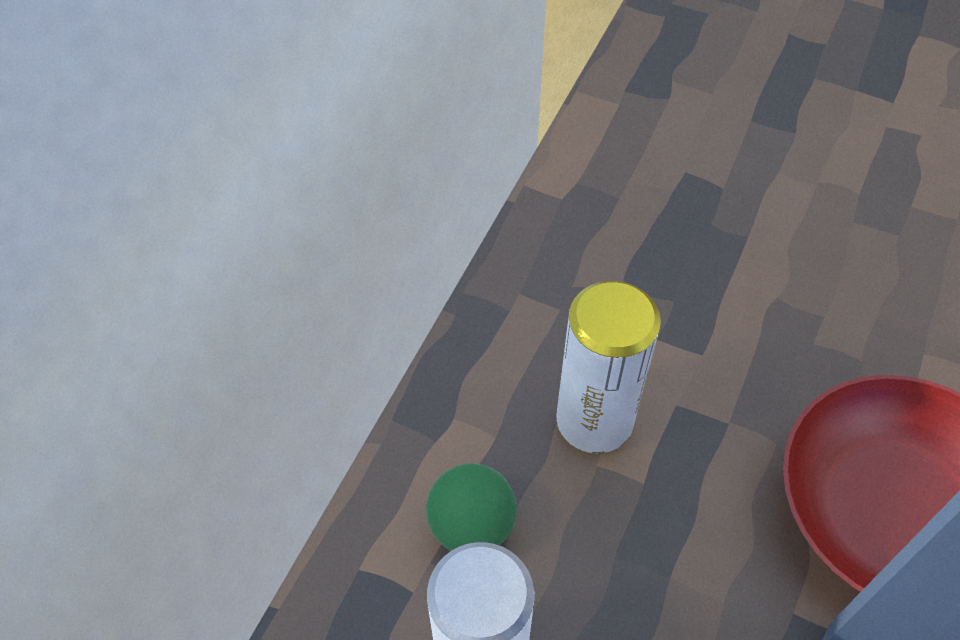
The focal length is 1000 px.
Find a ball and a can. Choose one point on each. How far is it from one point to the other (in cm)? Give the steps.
Ball: at (471, 506), depth ~ 59.9 cm
Can: at (605, 364), depth ~ 57.7 cm
Gap across the image ~ 11.5 cm
Depth gap = 59.9 - 57.7 = 2.2 cm
Straight-line distance = sqrt(gap across the image**2 + depth gap**2) = sqrt(11.5**2 + 2.2**2) = 11.7 cm
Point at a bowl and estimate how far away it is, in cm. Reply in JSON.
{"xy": [872, 469], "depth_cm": 66.7}
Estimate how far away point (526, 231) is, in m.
0.783
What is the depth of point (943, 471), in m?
0.666
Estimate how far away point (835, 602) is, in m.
0.622
